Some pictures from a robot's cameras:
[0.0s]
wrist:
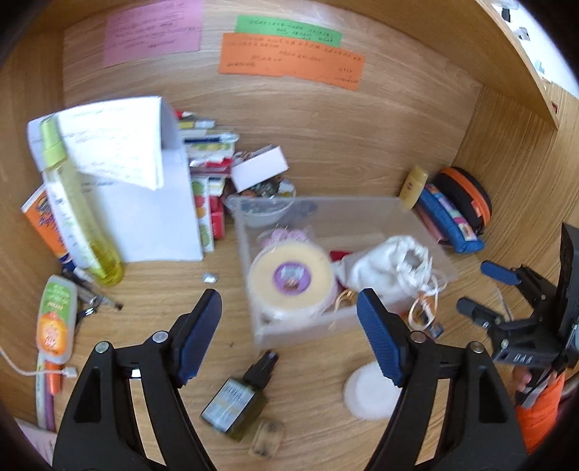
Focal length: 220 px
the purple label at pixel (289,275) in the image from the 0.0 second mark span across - 2.9 cm
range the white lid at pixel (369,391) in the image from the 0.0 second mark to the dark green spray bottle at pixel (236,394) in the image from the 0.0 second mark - 12.1 cm
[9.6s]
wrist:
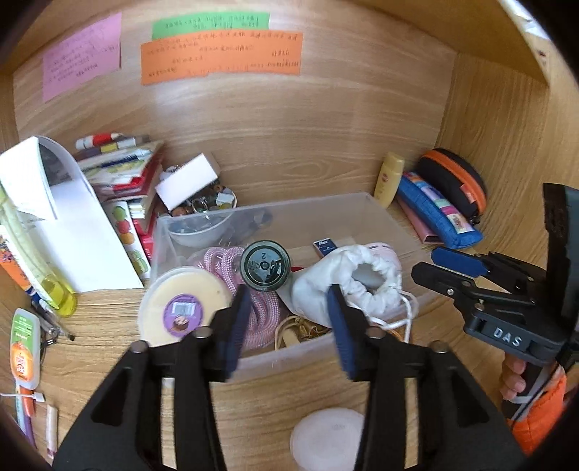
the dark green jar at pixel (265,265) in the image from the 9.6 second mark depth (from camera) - 17.0 cm
